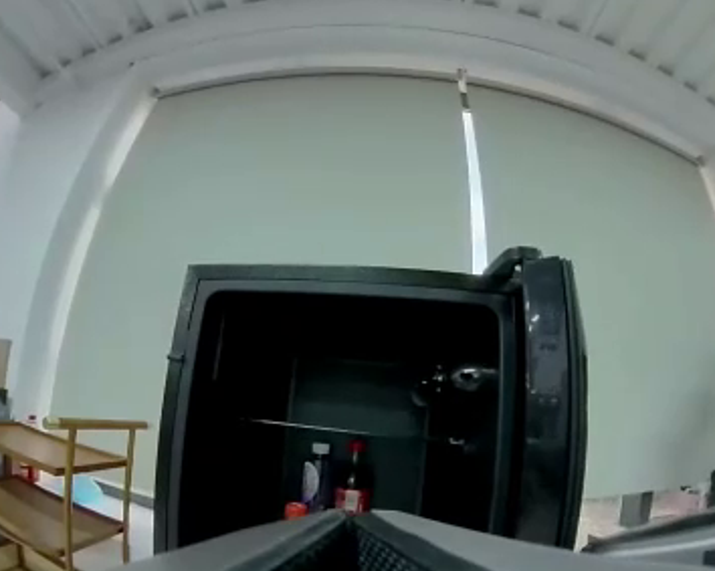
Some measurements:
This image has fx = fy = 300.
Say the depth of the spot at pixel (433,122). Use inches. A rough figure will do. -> 57 inches
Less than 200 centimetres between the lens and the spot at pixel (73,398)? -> Yes
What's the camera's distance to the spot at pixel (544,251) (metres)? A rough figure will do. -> 1.17 metres
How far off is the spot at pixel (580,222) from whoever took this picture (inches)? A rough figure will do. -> 48 inches
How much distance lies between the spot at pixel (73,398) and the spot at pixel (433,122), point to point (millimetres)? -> 2063 millimetres
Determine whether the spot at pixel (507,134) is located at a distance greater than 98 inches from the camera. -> No
